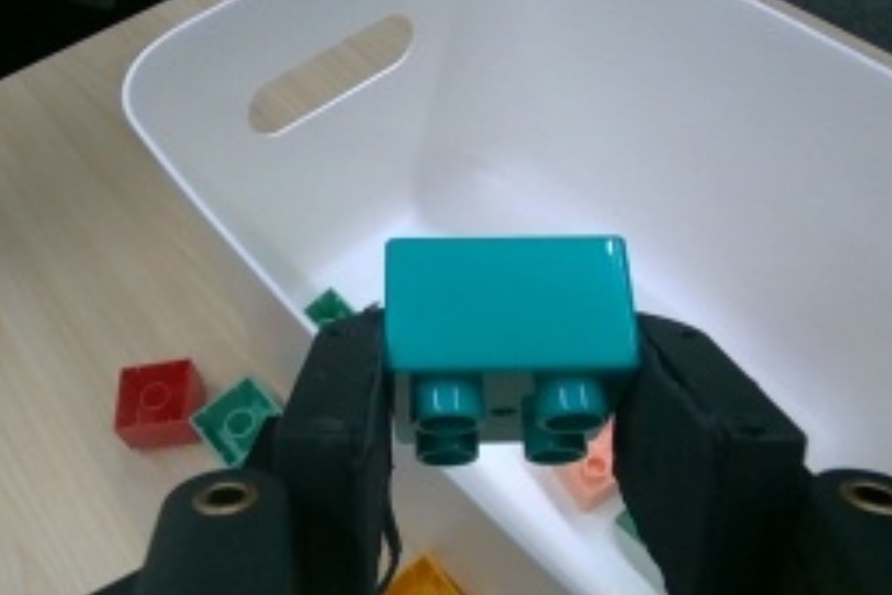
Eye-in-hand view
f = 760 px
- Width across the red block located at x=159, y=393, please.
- ~3.7 centimeters.
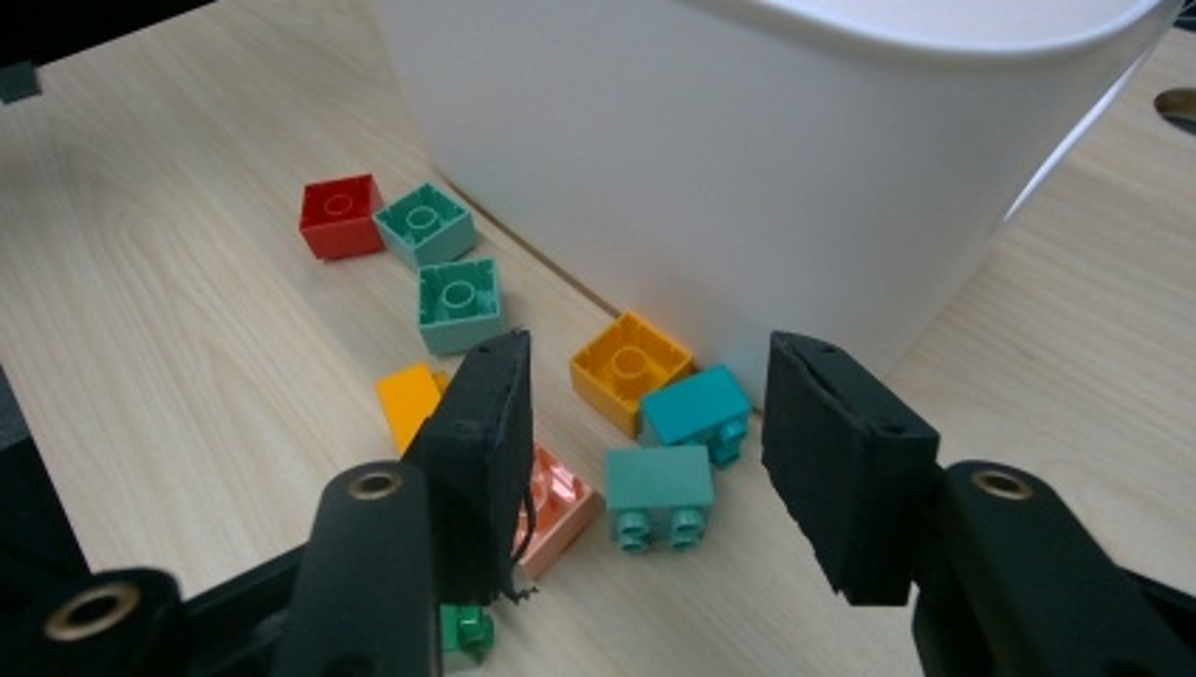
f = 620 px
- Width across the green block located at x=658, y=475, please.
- ~3.0 centimeters.
